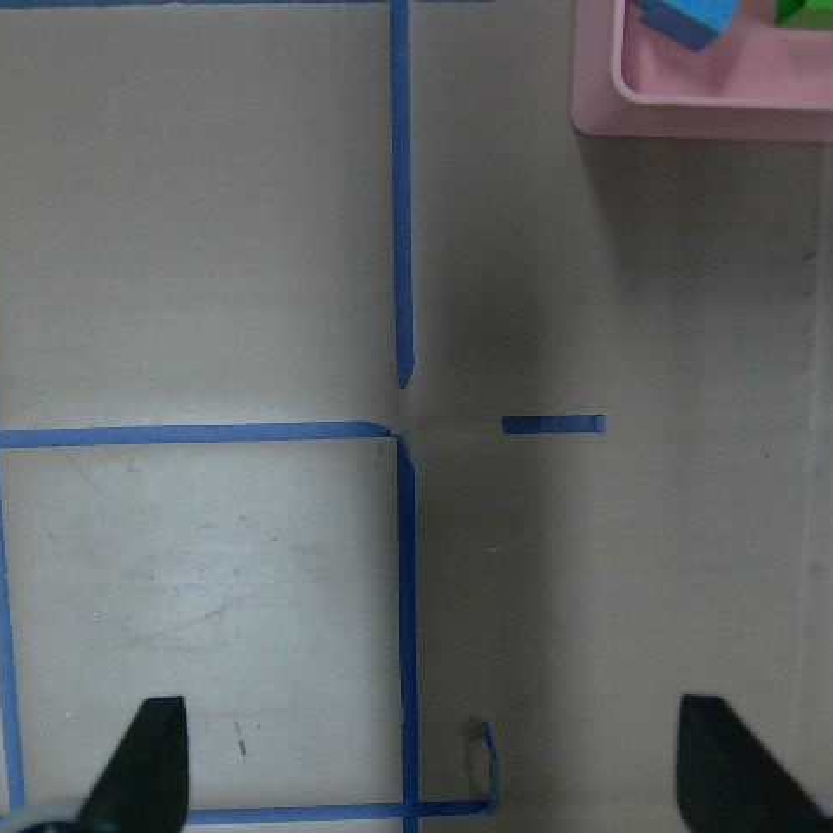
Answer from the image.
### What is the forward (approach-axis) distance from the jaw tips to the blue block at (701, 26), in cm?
27.9 cm ahead.

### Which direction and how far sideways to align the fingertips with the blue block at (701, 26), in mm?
Best guess: 152 mm to the right.

